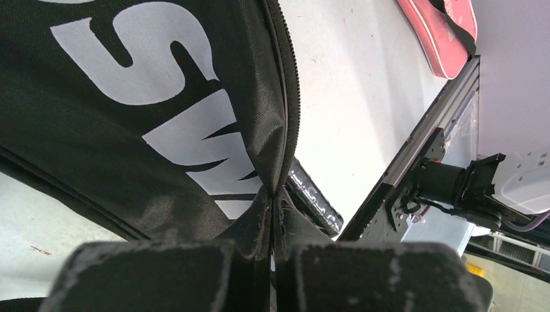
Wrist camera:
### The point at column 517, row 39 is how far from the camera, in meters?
0.517

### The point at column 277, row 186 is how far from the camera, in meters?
0.126

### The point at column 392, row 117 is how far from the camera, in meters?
0.390

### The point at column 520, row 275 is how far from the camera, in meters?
3.482

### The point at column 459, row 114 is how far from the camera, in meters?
0.560

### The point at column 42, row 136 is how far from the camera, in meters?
0.142

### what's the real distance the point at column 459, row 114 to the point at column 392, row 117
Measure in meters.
0.271

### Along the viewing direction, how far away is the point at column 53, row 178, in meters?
0.148

